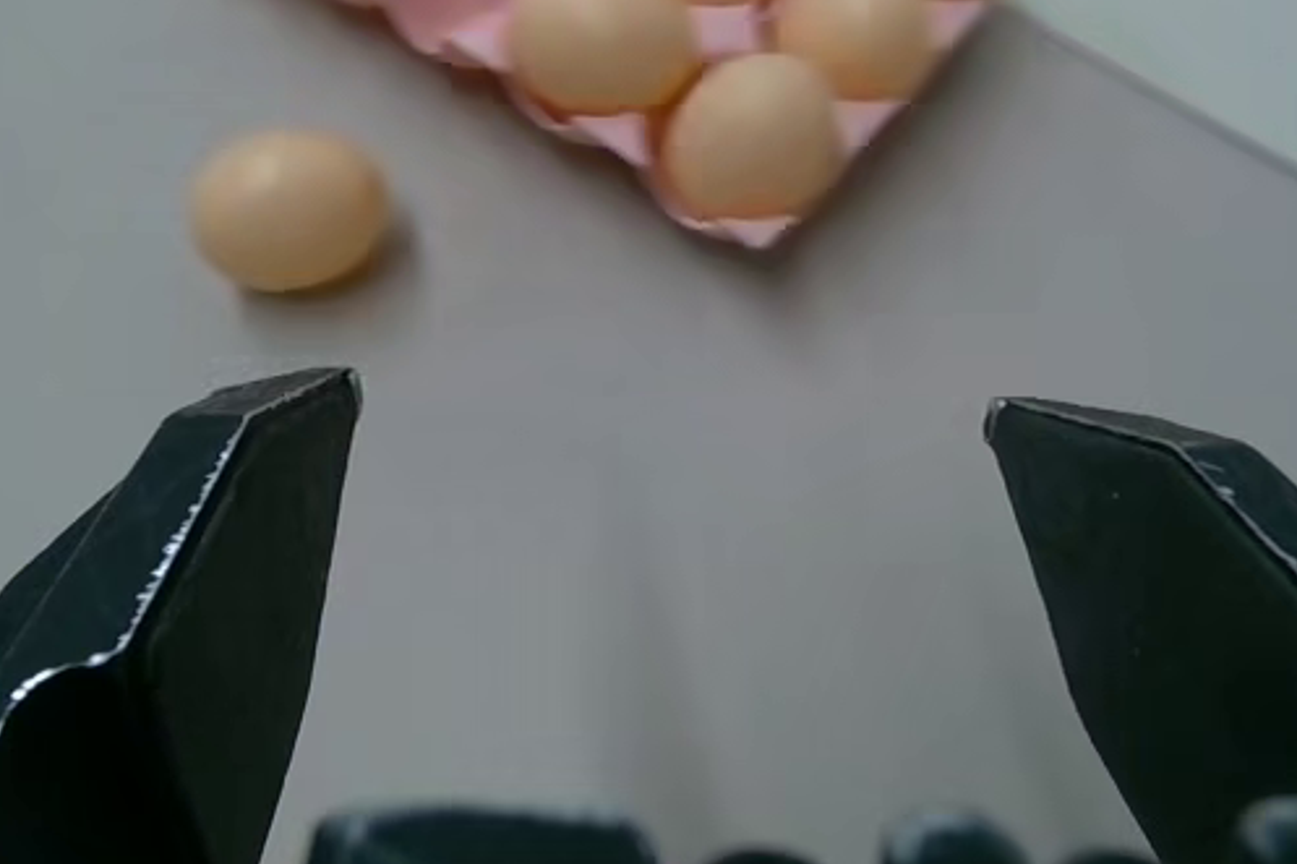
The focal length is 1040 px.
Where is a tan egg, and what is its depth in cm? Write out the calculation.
Pixel: (750, 152)
Edges: (661, 157), (836, 122)
Span in the image = sqrt((836 - 661)^2 + (157 - 122)^2) = 178 px
Real span: about 4.2 cm
Depth = focal length * real span / span in the image = 1040 * 4.2 / 178 = 24.5 cm
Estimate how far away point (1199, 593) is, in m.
0.070
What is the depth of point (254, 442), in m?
0.071
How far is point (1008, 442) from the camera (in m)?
0.098
